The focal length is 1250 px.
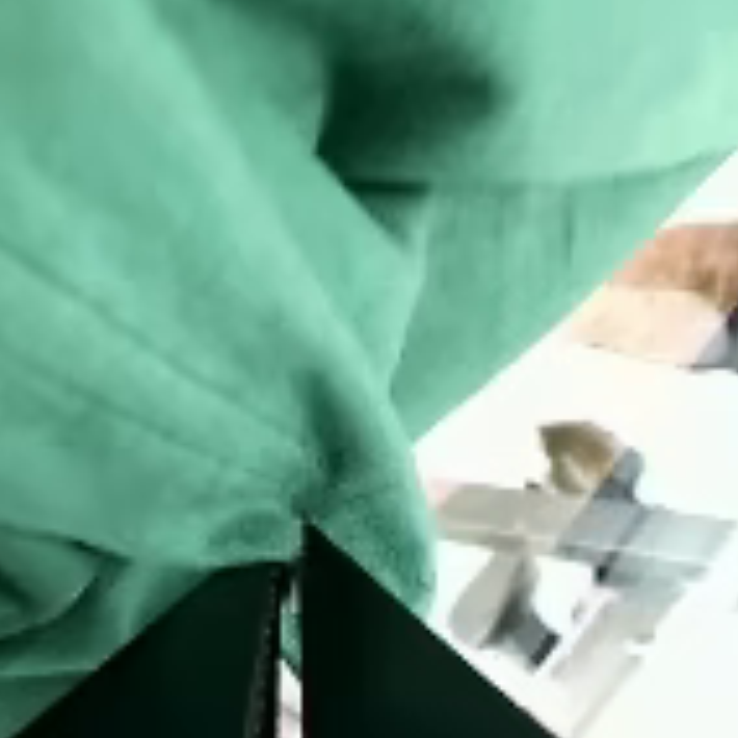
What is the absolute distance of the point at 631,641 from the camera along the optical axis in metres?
0.443

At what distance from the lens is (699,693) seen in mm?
515

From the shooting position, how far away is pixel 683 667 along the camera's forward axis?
49.0 centimetres

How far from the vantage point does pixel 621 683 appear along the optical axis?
1.469 ft
